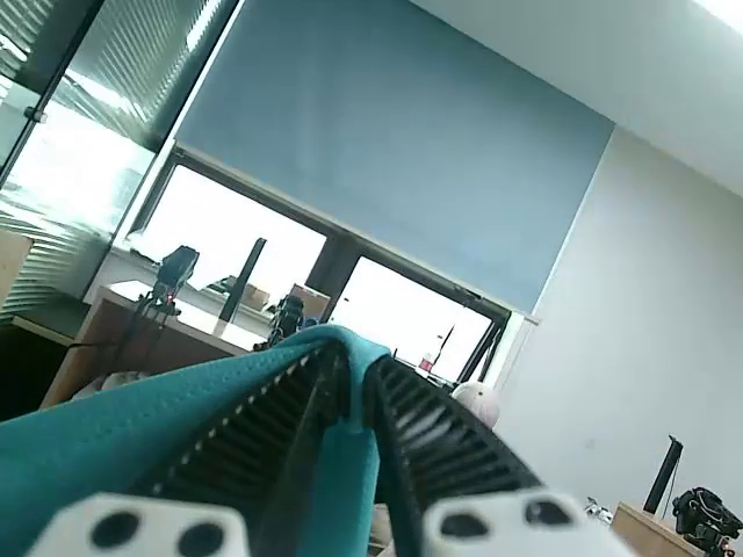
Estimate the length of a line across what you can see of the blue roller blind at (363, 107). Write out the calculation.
Physical size: about 181.1 cm
Edge pixels: (226, 40), (575, 210)
Size in pixels = sqrt((575 - 226)^2 + (210 - 40)^2) = 388 px
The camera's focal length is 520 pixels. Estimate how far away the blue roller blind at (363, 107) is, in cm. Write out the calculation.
Distance = focal length * physical size / size in pixels = 520 * 181.1 / 388 = 242.7 cm
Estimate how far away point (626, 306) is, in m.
2.675
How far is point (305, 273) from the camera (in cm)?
254.7
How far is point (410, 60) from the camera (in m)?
2.446
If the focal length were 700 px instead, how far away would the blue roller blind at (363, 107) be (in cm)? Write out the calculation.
Distance = focal length * physical size / size in pixels = 700 * 181.1 / 388 = 326.7 cm
